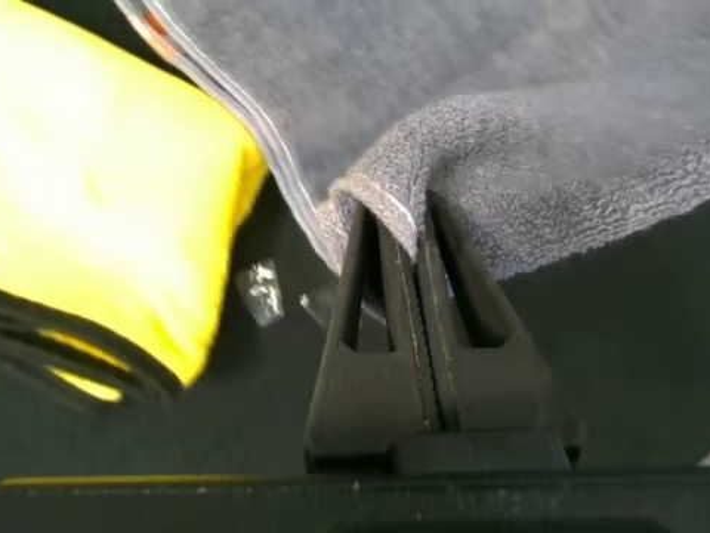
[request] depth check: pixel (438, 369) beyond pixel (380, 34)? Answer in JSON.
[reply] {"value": false}
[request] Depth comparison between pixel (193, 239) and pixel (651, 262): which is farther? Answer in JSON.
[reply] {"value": "pixel (651, 262)"}
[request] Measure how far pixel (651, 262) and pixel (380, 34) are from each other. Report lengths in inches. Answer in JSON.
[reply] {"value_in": 6.9}
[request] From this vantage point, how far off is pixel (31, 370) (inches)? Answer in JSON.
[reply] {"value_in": 8.0}
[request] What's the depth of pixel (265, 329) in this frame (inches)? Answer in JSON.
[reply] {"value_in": 9.2}
